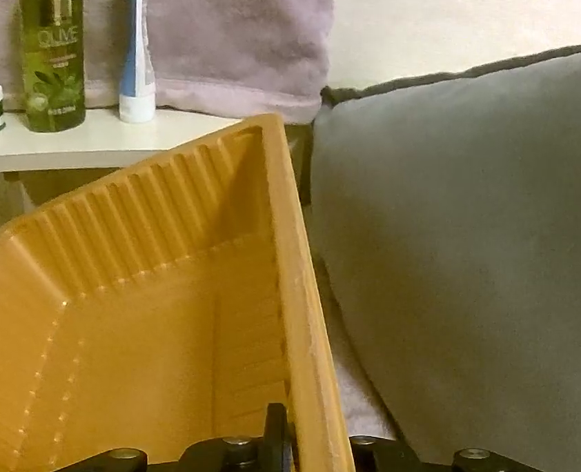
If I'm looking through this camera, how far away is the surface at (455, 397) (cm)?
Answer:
Roughly 23.4 cm.
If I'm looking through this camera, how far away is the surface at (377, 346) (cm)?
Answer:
Roughly 28.7 cm.
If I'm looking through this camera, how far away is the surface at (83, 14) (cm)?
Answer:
Roughly 34.6 cm.
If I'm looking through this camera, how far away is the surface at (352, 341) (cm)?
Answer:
Roughly 31.9 cm.
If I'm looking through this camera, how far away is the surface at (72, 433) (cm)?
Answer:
Roughly 21.9 cm.
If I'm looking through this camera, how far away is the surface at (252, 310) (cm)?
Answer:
Roughly 25.0 cm.
